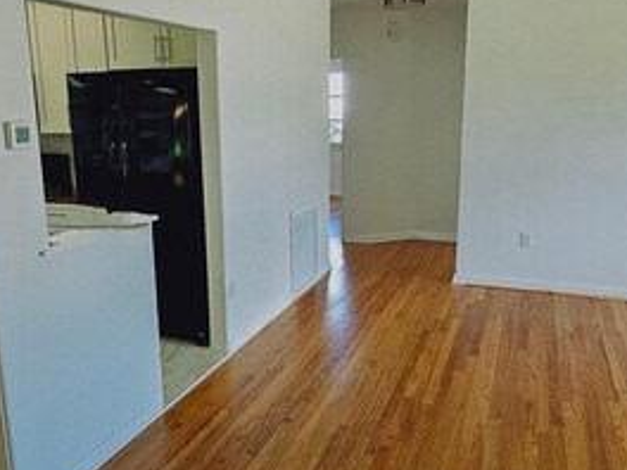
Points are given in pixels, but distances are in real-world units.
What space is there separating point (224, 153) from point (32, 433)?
1.87m

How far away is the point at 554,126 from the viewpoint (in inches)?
193

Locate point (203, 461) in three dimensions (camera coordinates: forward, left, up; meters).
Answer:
(2.73, 0.49, -1.00)

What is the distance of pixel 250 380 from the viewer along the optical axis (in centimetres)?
353

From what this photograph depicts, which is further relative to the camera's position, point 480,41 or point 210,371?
point 480,41

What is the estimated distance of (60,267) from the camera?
2424mm

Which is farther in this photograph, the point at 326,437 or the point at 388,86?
the point at 388,86

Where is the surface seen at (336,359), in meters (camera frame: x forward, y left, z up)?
(3.82, -0.13, -0.76)

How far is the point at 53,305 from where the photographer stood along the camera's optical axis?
2404 mm

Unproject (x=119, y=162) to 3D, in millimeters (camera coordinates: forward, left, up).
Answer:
(3852, 1217, 451)

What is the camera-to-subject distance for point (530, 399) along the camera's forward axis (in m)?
3.32

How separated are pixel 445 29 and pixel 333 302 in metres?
3.34

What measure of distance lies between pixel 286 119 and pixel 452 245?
3.01m

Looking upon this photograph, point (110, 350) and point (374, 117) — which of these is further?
point (374, 117)

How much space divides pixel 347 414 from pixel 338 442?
28cm

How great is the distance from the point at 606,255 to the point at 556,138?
38.8 inches

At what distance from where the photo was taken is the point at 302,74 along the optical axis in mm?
4825

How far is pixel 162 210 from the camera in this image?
151 inches

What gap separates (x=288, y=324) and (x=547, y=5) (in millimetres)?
3018

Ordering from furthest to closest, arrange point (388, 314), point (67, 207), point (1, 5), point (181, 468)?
1. point (388, 314)
2. point (67, 207)
3. point (181, 468)
4. point (1, 5)

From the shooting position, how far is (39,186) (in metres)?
2.29

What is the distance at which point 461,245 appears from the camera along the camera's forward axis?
5.33m

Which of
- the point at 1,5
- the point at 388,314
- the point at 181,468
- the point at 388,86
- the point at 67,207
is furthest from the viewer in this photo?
the point at 388,86
